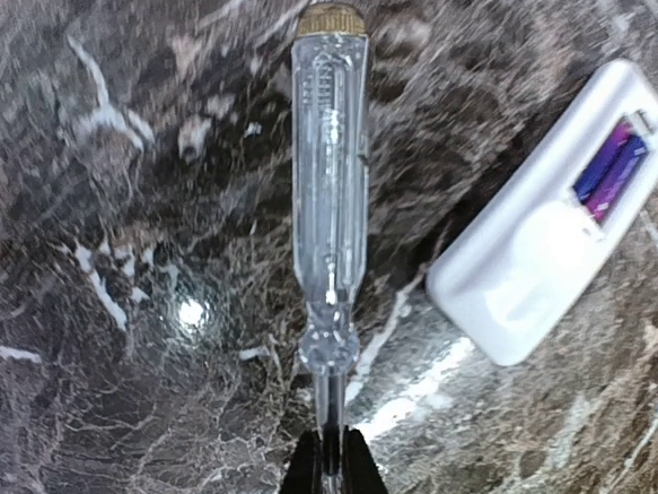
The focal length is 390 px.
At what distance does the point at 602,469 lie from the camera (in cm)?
14.5

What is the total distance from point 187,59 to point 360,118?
0.099 m

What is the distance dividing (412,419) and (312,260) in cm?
10.1

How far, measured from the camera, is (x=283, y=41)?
0.426 feet

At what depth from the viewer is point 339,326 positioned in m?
0.078

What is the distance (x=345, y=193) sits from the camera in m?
0.069

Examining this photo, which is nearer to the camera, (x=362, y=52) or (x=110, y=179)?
(x=362, y=52)

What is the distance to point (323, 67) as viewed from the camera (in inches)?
2.46

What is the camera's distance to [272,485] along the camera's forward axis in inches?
5.61

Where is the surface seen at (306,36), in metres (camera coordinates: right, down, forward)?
(-0.004, -0.037, 0.062)

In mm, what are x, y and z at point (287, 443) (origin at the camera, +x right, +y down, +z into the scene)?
(-16, 79, 141)

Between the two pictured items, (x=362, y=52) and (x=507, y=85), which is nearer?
(x=362, y=52)

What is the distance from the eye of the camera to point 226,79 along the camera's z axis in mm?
131

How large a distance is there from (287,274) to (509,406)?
0.350ft

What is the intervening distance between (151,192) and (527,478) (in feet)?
0.676

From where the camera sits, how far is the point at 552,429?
14.2 centimetres

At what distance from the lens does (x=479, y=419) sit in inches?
5.55

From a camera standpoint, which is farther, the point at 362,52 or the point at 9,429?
the point at 9,429

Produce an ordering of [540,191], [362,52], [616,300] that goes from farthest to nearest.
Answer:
[616,300] > [540,191] > [362,52]

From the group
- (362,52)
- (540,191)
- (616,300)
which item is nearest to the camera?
(362,52)

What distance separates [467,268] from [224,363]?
0.094 meters

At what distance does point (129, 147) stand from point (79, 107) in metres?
0.033

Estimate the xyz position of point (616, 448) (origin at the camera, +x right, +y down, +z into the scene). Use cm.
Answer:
(15.0, 10.5, 14.4)
